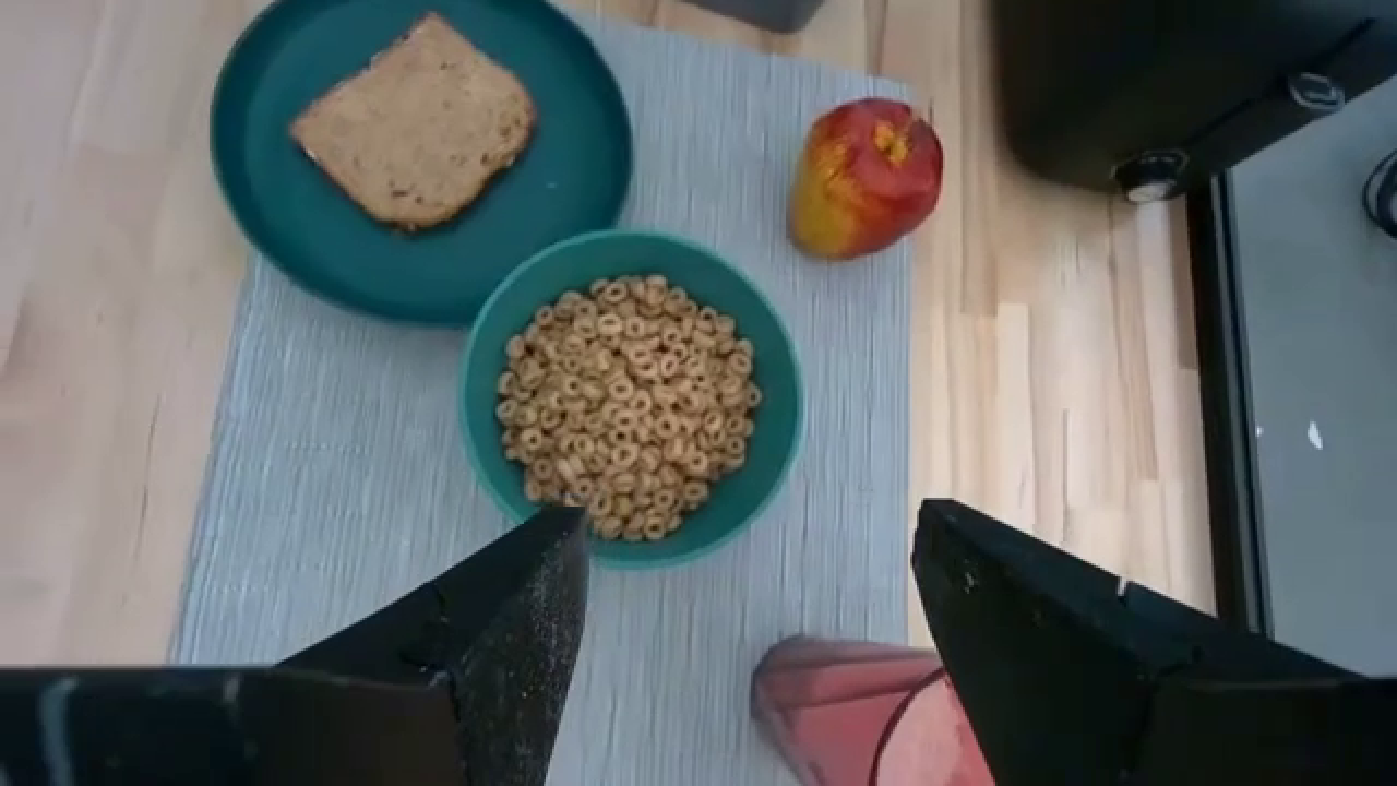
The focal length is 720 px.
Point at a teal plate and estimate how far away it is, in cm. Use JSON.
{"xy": [420, 276], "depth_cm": 35.9}
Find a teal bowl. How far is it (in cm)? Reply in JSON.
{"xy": [603, 254], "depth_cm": 33.0}
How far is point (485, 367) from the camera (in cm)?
31.9
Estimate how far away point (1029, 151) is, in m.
0.450
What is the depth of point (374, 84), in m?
0.364
